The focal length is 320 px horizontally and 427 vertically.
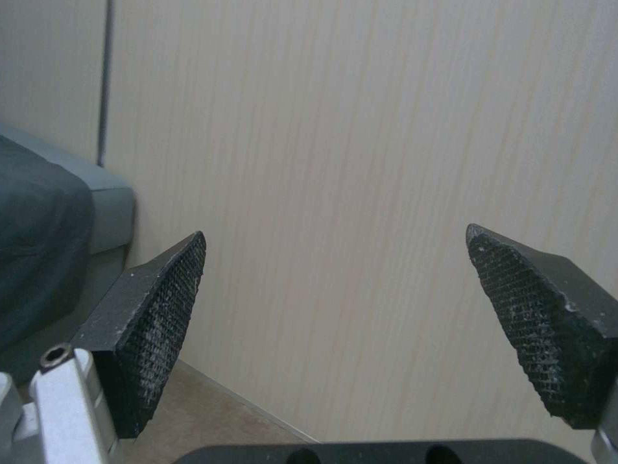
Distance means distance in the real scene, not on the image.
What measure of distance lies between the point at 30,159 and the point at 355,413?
2.360 ft

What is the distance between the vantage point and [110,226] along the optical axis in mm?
693

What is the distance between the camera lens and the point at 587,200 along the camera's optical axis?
407 millimetres

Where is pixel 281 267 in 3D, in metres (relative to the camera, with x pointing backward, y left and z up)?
(-0.624, 0.055, -0.051)

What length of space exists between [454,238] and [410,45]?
8.71 inches

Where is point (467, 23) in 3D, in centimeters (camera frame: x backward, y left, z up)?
(-40.7, -20.3, 20.0)

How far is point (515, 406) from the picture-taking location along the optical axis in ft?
1.705

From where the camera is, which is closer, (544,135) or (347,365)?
(544,135)

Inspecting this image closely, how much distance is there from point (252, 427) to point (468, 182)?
548 millimetres

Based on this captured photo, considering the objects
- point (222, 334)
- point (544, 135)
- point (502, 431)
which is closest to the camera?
point (544, 135)

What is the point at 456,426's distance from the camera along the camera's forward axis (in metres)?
0.571

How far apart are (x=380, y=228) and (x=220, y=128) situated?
32.2cm

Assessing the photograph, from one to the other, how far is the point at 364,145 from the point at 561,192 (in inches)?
10.47

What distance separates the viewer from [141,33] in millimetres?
605

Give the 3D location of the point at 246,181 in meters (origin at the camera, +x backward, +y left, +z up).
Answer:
(-0.601, 0.117, 0.072)

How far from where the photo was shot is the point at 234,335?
72.3 centimetres

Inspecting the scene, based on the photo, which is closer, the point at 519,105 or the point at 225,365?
the point at 519,105

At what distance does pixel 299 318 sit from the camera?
2.100 feet

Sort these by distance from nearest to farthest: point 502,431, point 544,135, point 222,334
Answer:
point 544,135, point 502,431, point 222,334

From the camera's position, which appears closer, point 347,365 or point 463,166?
point 463,166

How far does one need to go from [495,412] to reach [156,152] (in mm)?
737

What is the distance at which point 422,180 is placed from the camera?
48.0cm

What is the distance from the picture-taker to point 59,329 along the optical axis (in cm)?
63.8
